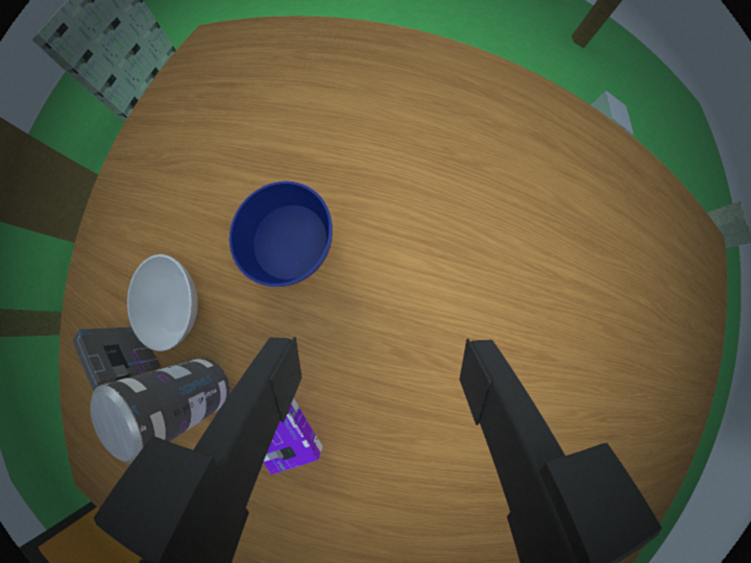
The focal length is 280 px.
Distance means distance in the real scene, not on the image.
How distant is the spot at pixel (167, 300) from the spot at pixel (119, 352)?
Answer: About 3.0 in
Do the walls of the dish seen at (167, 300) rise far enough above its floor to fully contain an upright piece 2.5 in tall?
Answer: No
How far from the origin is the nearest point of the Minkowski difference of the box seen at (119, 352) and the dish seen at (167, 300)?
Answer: About 0.6 in
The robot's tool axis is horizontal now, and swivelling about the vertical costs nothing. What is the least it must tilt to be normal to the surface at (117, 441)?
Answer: About 90 degrees
